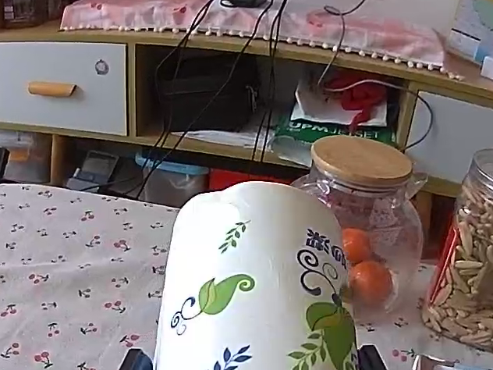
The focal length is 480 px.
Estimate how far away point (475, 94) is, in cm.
77.6
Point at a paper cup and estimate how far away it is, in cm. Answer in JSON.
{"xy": [255, 358], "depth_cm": 9.5}
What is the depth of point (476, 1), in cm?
88.2
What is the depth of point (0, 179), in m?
1.004
